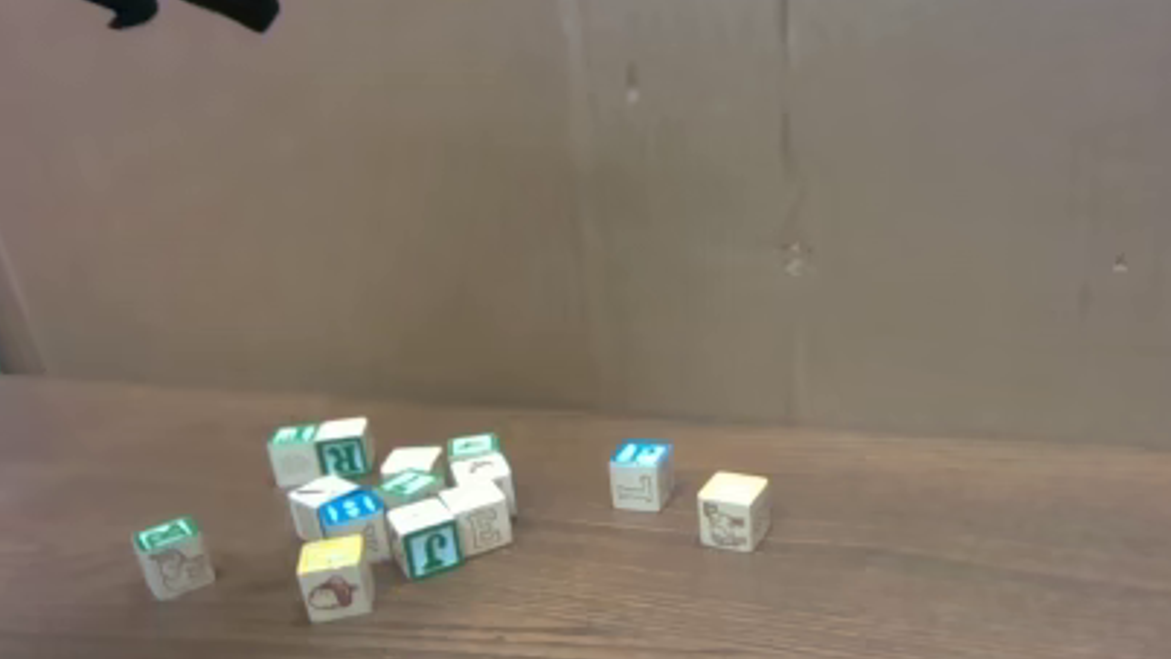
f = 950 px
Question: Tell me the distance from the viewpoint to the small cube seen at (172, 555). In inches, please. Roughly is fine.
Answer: 19

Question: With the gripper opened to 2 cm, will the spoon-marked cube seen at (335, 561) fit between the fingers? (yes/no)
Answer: No

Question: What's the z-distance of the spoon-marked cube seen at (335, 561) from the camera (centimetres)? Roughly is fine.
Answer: 46

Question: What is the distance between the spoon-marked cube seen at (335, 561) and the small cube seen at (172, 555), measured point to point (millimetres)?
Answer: 102

